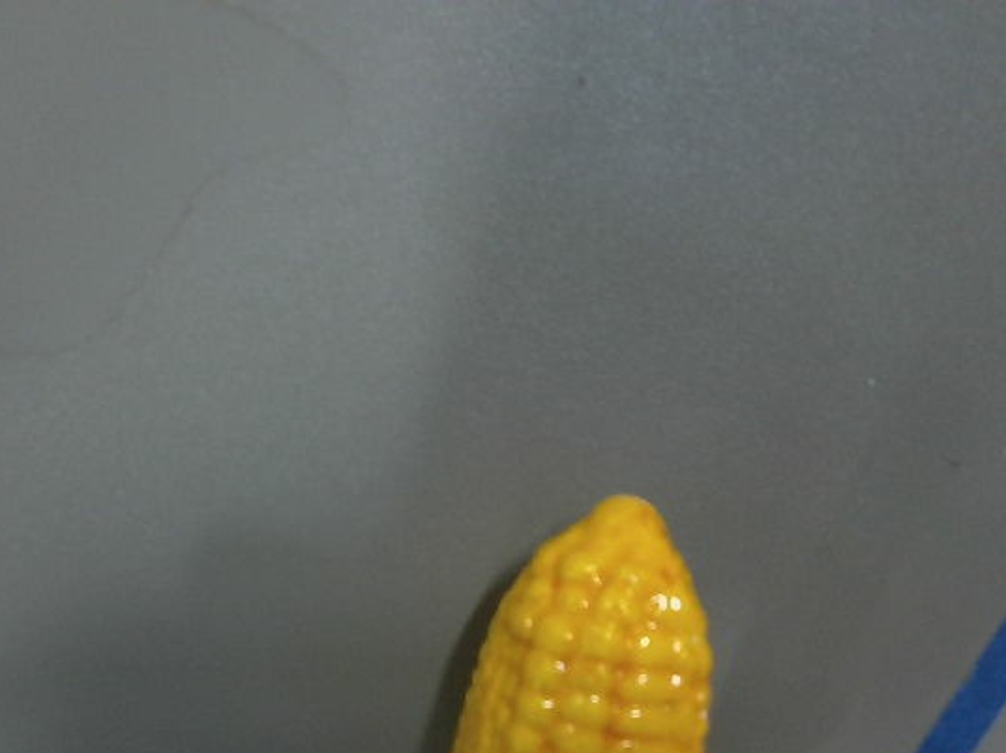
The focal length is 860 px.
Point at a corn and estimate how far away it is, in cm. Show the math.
Pixel: (592, 712)
Endpoints: (468, 687), (708, 728)
Apparent size = √((708 - 468)² + (728 - 687)²) = 243 px
Physical size ≈ 3.7 cm
Depth = focal length · physical size / apparent size = 860 · 3.7 / 243 = 13.1 cm
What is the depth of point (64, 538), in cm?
15.3
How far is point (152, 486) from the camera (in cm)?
15.2
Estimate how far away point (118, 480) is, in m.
0.15
